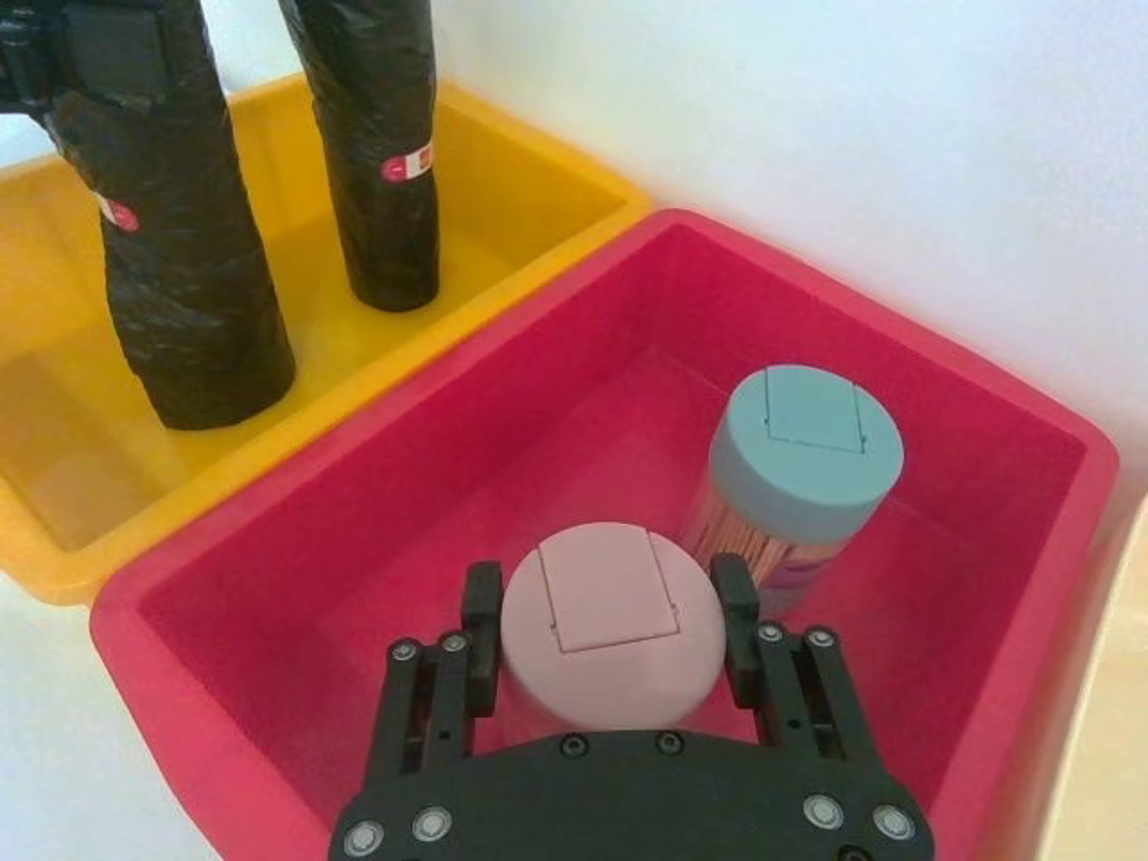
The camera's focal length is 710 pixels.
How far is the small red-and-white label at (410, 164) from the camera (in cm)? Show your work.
Physical size ~ 2.1 cm
Opposite edges: (382, 176), (432, 156)
Size in the image = sqrt((432 - 382)**2 + (176 - 156)**2) = 54 px
Depth = focal length * physical size / size in the image = 710 * 2.1 / 54 = 27.6 cm
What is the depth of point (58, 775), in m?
0.195
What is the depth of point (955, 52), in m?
0.216
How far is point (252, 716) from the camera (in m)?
0.204
